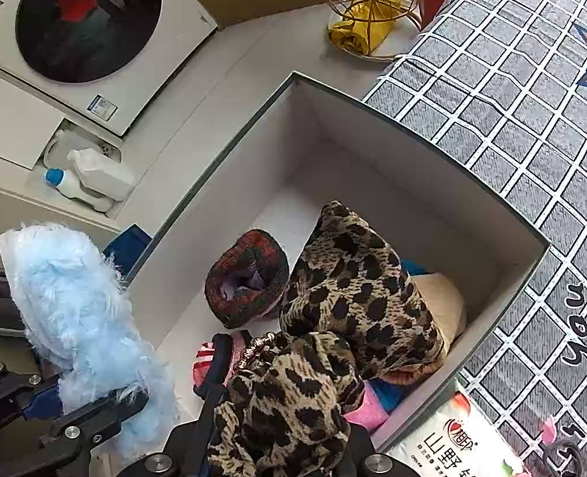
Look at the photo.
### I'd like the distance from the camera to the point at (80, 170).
103.7 cm

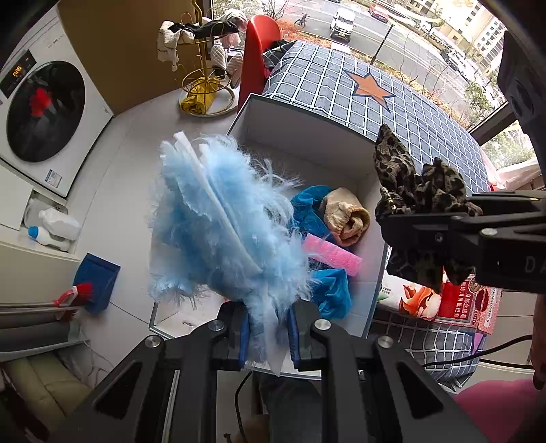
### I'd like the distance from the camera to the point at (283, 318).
9.1 cm

